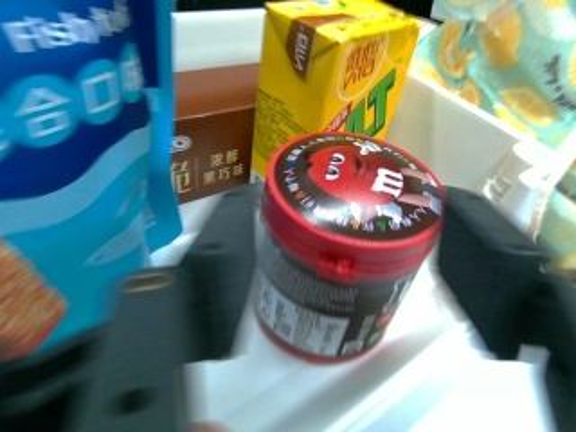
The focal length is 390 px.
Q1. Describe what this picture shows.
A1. A gripper's dark, blurry fingers are around a round M&M's container with a red lid, with a blue snack pouch, a brown box and a yellow carton nearby in a white container.

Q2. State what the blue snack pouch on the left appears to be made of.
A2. It appears to be made of flexible plastic packaging film.

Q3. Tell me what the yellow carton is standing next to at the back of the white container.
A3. The yellow carton is next to a brown box.

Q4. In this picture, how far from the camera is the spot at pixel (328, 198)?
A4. About 0.095 metres.

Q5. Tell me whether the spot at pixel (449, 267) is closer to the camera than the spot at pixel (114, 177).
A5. Yes.

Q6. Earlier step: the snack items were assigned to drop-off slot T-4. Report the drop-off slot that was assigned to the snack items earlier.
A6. Slot T-4

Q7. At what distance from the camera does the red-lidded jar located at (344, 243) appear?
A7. About 0.085 metres.

